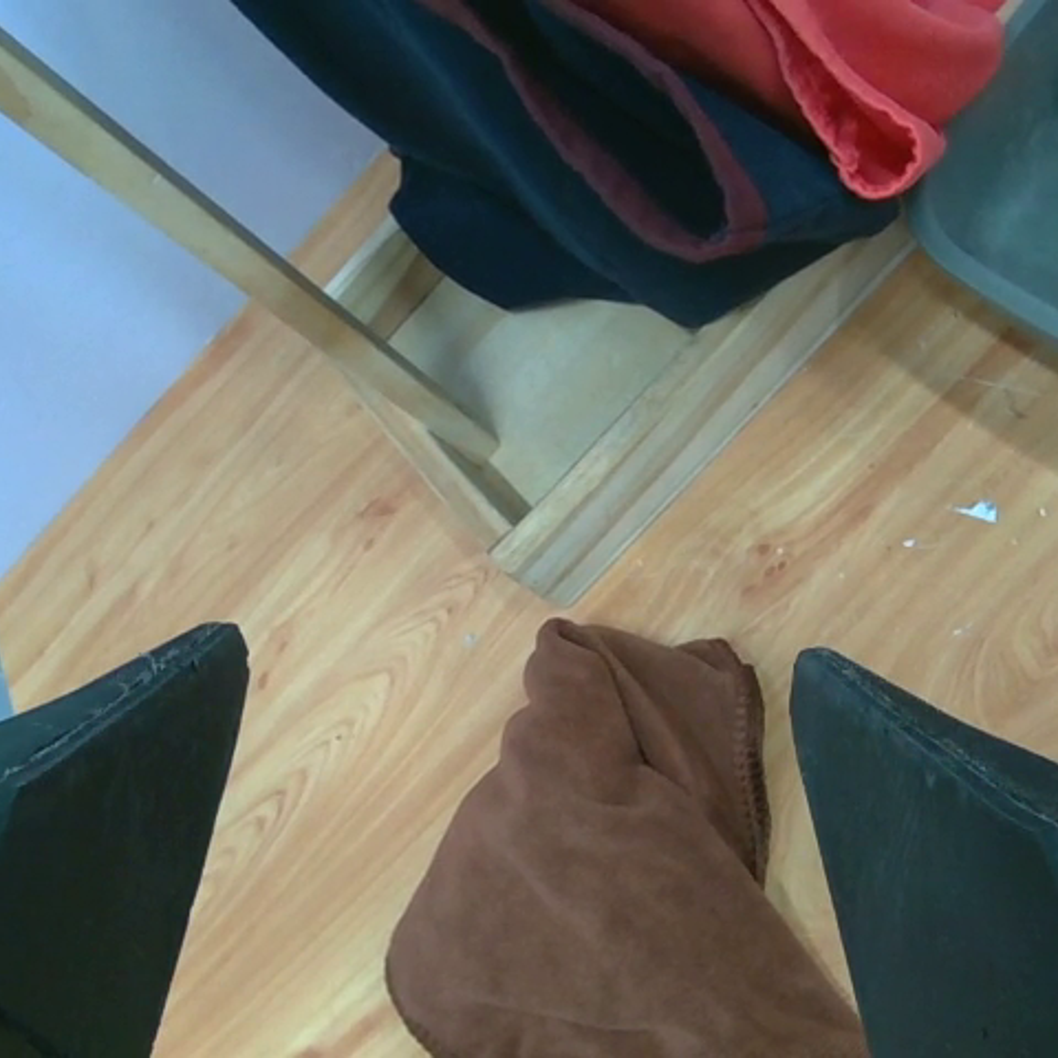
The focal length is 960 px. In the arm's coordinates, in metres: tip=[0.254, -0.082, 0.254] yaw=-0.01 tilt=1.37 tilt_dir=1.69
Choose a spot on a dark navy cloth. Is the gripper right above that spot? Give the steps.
Dark navy cloth: at (602, 186)
Going straight down, the gripper lands at: (888, 858)
Gap right in the picture ≈ -0.009 m
Gap up in the picture ≈ 0.154 m
Picture right, in the arm's axes = (cos(yaw), sin(yaw)) = (cos(-0.01), sin(-0.01)) = (1.000, -0.010)
Picture up, in the arm's axes = (-sin(yaw), cos(yaw)) = (0.010, 1.000)
Move = gap right * picture right + gap up * picture up = -0.009 * (1.000, -0.010) + 0.154 * (0.010, 1.000) = (-0.007, 0.154) m
Target = tip + move = (0.254, -0.082) + (-0.007, 0.154) = (0.247, 0.072) m
Distance to move = sqrt((-0.007)^2 + 0.154^2) = 0.154 m
Lined up (within 0.02 m)? 0.154 >= 0.02, so no
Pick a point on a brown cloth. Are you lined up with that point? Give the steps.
Brown cloth: at (589, 942)
Going straight down, the gripper lands at: (888, 858)
Gap right in the picture ≈ -0.091 m
Gap up in the picture ≈ -0.029 m
Picture right, in the arm's axes = (cos(yaw), sin(yaw)) = (cos(-0.01), sin(-0.01)) = (1.000, -0.010)
Picture up, in the arm's axes = (-sin(yaw), cos(yaw)) = (0.010, 1.000)
Move = gap right * picture right + gap up * picture up = -0.091 * (1.000, -0.010) + (-0.029) * (0.010, 1.000) = (-0.091, -0.028) m
Target = tip + move = (0.254, -0.082) + (-0.091, -0.028) = (0.163, -0.110) m
Distance to move = sqrt((-0.091)^2 + (-0.028)^2) = 0.095 m
Lined up (within 0.02 m)? 0.095 >= 0.02, so no
